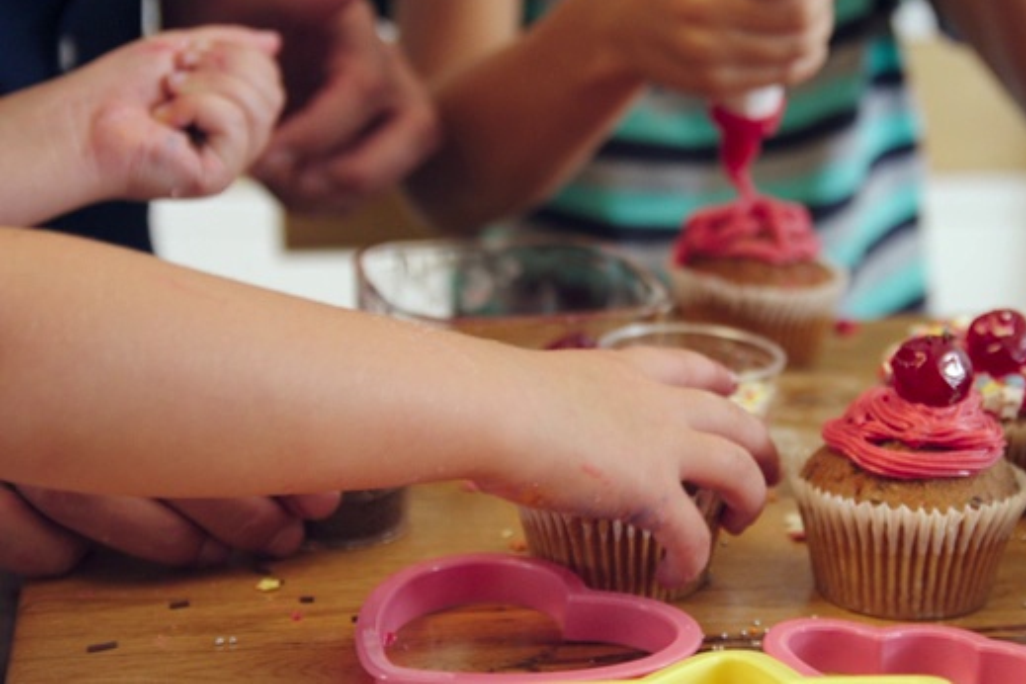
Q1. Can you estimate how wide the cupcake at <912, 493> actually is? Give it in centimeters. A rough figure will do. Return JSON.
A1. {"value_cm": 7}

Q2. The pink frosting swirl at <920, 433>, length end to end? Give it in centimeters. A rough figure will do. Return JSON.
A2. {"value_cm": 6}

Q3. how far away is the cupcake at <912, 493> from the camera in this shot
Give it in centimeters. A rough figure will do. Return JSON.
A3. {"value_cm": 76}

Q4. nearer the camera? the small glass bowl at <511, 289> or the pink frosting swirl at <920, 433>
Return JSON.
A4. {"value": "pink frosting swirl"}

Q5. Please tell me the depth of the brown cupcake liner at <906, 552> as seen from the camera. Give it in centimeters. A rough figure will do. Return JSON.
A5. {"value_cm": 75}

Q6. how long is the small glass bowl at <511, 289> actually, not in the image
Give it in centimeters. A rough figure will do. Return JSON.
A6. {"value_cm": 12}

